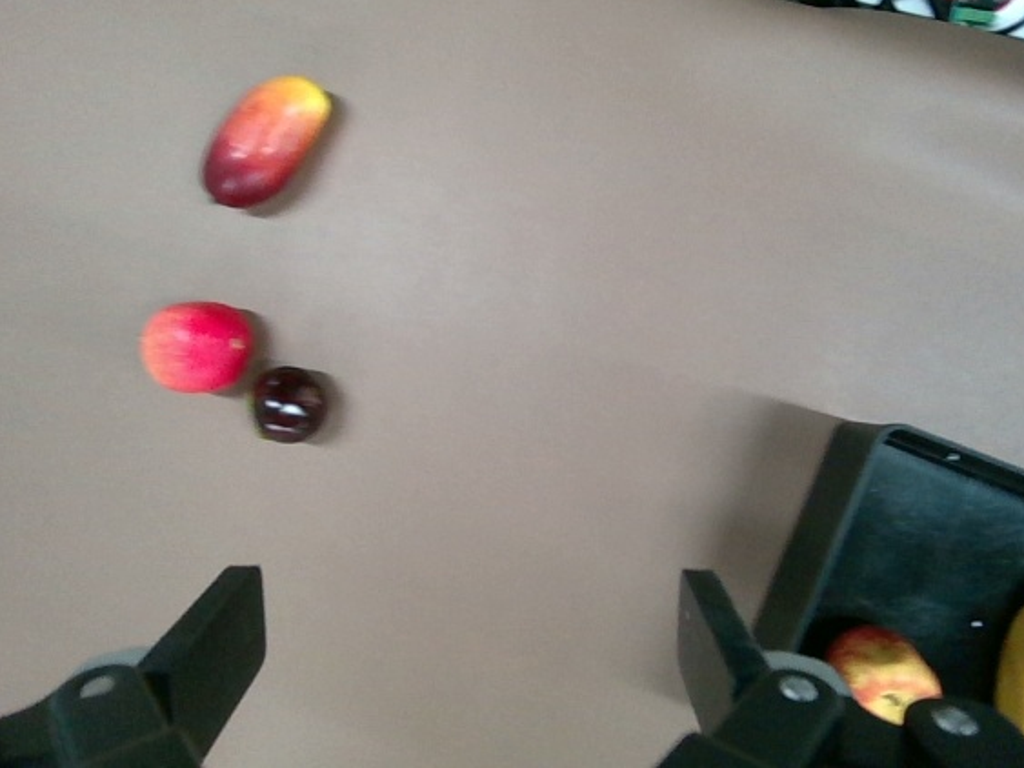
Prompt: If one sentence says the apple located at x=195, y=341 is not left of centre and another says the apple is not right of centre, which sentence is wrong, the first or the second?
A: the first
B: the second
Response: A

Prompt: If the apple slid sideways at a constant speed, which way, right or left, would get it out of the photo later?
A: right
B: left
Response: A

